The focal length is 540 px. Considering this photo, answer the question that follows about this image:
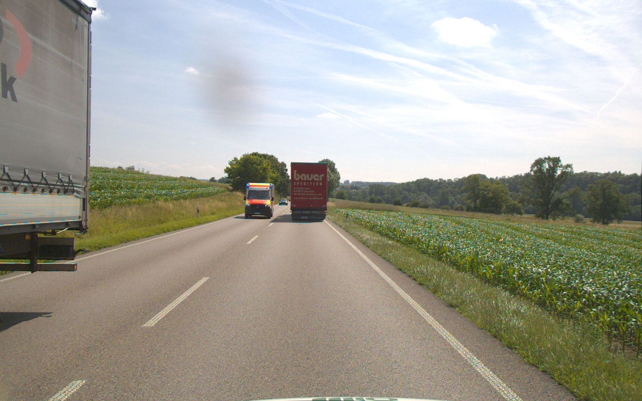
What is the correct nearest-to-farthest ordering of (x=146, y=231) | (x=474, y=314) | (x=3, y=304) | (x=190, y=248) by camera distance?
(x=3, y=304) → (x=474, y=314) → (x=190, y=248) → (x=146, y=231)

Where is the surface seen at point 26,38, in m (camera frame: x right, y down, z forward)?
(-3.27, -1.65, 5.90)

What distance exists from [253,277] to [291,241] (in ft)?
28.7

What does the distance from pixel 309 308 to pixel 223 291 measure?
6.34ft

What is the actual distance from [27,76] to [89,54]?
1787mm

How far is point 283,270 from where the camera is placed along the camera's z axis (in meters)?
11.6

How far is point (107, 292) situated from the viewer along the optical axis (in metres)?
8.72

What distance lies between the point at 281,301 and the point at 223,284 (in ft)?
6.45

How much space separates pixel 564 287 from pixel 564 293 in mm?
180

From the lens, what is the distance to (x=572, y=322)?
781 centimetres

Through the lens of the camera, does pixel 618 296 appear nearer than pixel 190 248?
Yes

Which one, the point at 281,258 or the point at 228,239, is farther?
the point at 228,239

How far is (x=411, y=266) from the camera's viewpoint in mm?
11742

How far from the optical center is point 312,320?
22.1 feet

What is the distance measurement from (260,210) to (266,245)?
80.1 feet

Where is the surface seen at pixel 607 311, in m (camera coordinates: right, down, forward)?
(5.45, 2.10, 10.45)

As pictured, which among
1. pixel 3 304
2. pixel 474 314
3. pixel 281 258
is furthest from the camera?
pixel 281 258

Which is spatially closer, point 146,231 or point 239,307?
point 239,307

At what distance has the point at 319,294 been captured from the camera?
8584 mm

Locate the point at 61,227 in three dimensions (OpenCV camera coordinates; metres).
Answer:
(-3.33, 0.36, 6.79)

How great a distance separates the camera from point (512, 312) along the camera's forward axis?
702 centimetres

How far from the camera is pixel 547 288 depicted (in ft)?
42.4

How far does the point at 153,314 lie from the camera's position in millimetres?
7140
